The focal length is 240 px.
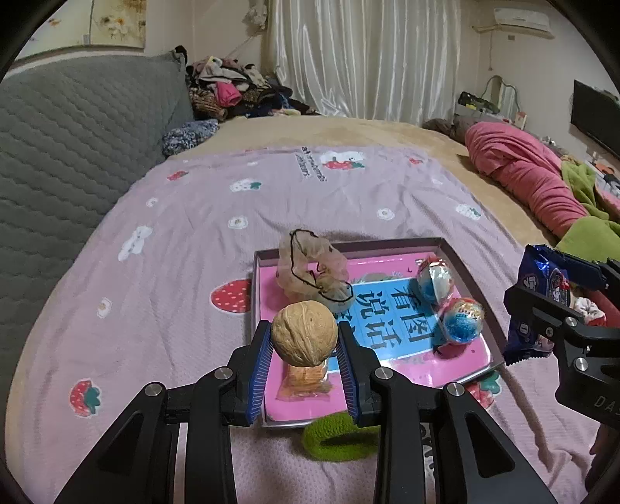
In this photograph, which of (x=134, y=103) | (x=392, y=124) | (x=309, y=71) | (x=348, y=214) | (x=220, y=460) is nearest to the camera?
(x=220, y=460)

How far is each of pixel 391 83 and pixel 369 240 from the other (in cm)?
251.1

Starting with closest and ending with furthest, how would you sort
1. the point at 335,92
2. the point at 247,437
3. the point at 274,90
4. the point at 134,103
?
1. the point at 247,437
2. the point at 134,103
3. the point at 274,90
4. the point at 335,92

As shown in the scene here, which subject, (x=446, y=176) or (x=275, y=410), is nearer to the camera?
(x=275, y=410)

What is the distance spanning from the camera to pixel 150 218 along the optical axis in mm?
417

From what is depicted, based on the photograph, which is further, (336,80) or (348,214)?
(336,80)

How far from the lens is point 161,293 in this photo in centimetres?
29.7

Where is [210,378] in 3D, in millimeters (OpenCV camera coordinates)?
(-32, 38, 70)

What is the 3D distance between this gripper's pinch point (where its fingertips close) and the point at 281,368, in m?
0.13

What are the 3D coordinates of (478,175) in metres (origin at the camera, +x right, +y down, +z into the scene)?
(0.647, -0.336, 0.679)

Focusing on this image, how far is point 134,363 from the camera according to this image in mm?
216

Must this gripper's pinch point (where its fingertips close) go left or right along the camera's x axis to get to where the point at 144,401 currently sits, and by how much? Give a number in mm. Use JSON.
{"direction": "left", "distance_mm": 50}

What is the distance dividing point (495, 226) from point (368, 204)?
0.33 meters

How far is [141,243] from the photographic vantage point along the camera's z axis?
1.198 feet

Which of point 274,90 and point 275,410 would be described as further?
point 274,90

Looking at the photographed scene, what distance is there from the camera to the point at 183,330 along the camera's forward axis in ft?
0.85

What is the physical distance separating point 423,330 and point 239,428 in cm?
23.9

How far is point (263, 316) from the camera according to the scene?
0.926 feet

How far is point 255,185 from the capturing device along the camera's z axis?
0.50 metres

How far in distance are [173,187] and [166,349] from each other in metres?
0.44

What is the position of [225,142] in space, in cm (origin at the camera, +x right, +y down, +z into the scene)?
(-33.5, -51.1, 86.1)

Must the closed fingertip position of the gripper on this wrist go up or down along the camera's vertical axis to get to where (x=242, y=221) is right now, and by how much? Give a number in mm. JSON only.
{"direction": "up", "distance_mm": 112}

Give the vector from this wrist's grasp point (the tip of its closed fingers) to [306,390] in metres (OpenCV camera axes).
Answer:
(0.000, 0.089, 0.084)

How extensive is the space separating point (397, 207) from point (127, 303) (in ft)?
1.66

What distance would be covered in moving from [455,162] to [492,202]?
32.1 cm

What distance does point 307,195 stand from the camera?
47.0 centimetres

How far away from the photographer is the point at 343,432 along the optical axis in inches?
5.82
